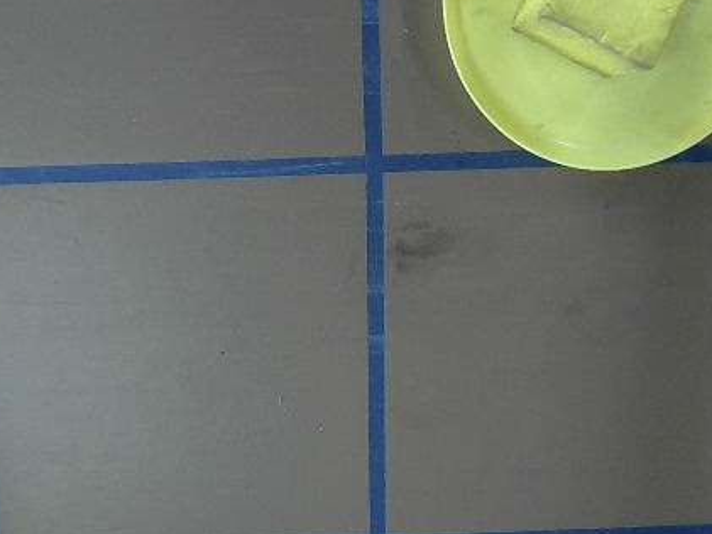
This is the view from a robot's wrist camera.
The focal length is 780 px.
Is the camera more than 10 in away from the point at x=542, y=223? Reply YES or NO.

YES.

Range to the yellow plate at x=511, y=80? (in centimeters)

44.4 cm.

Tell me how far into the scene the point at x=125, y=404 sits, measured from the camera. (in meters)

0.472 m.

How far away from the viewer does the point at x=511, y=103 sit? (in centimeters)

44.5 cm.

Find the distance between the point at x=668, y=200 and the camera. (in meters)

0.465 m.

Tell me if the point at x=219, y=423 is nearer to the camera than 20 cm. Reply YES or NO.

NO.

